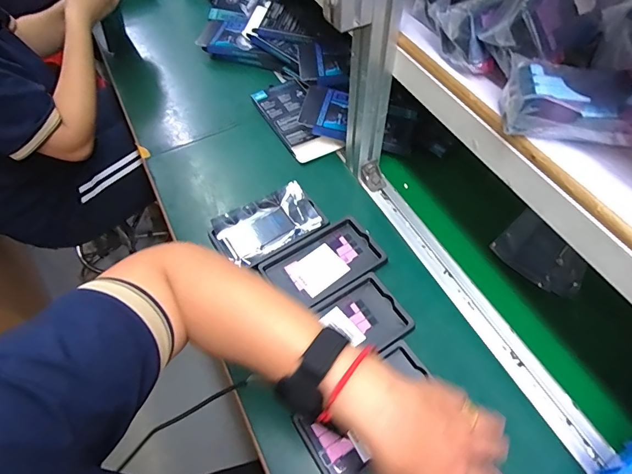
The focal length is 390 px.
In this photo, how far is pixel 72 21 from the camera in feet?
2.198

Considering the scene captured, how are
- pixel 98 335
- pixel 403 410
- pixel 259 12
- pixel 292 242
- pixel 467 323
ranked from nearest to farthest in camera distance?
pixel 98 335
pixel 403 410
pixel 467 323
pixel 292 242
pixel 259 12

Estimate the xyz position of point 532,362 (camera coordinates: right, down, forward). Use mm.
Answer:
(264, 153, 480)

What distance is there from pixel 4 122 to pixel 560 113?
78.5 centimetres

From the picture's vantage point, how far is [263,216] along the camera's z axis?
23.07 inches

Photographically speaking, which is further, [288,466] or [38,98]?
[38,98]

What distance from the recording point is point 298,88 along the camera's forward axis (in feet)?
2.392

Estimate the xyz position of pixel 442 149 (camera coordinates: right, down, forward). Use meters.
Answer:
(0.210, -0.145, 0.651)

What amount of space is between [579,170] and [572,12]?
0.140m

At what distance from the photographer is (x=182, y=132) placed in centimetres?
70.3

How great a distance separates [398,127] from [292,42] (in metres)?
0.278

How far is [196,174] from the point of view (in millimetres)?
647

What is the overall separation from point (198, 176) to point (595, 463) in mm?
638

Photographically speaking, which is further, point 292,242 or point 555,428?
point 292,242

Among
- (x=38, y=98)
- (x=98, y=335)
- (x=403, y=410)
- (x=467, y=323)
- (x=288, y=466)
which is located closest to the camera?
(x=98, y=335)

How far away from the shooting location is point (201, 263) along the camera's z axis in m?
0.345

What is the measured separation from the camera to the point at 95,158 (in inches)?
32.76

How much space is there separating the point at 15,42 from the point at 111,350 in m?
0.846

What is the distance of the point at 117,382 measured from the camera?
256 mm

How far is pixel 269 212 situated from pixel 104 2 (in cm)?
50.0

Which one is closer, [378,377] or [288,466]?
[378,377]

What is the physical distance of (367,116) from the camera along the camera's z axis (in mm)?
536

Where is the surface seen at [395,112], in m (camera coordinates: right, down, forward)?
(0.136, -0.213, 0.671)
